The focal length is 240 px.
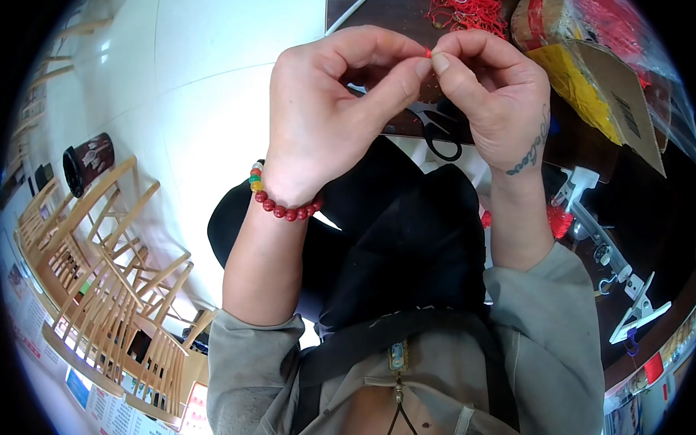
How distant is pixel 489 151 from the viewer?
0.422 ft

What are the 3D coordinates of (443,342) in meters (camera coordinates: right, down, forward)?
(0.086, 0.112, 0.177)

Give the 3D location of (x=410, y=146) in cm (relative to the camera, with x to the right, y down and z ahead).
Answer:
(18.4, -21.4, 66.8)

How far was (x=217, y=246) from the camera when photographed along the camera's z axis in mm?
261

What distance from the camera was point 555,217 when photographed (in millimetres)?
289

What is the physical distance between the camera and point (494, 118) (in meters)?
0.108

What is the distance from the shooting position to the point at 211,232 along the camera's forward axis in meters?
0.260

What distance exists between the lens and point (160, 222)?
0.993 metres

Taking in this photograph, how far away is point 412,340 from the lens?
0.190m

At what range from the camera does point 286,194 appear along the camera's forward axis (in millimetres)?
142

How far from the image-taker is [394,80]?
0.356 ft

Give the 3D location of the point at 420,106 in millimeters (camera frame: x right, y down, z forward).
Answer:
(74, -118, 219)
